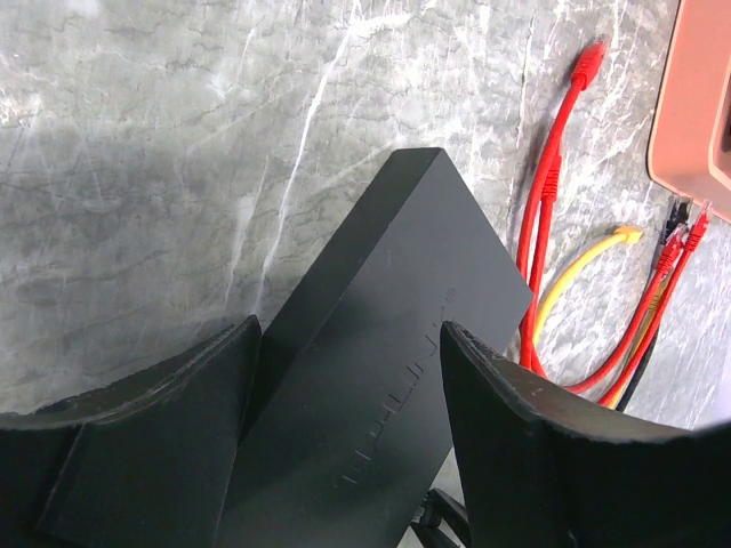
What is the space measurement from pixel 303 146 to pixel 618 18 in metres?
0.243

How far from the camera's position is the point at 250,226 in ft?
0.482

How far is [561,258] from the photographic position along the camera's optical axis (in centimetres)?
28.1

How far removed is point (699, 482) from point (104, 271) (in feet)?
0.434

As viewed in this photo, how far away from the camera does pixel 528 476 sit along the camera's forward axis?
0.226 feet

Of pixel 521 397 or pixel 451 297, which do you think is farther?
pixel 451 297

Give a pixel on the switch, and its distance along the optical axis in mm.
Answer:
(388, 331), 158 mm

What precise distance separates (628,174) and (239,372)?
12.36 inches

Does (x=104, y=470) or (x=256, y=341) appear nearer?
(x=104, y=470)

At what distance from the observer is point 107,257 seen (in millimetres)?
122

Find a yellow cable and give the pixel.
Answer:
(573,270)

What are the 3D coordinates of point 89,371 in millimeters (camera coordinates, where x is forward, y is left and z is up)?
(124, 77, -27)

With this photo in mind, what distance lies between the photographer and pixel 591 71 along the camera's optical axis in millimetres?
243

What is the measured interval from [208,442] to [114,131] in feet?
0.277

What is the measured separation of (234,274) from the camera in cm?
14.6

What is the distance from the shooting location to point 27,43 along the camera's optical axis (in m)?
0.104

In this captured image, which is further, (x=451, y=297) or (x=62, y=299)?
(x=451, y=297)

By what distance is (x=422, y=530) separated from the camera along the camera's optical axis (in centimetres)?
21.1

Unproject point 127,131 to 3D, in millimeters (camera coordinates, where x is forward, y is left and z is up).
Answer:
(120, 64, 39)
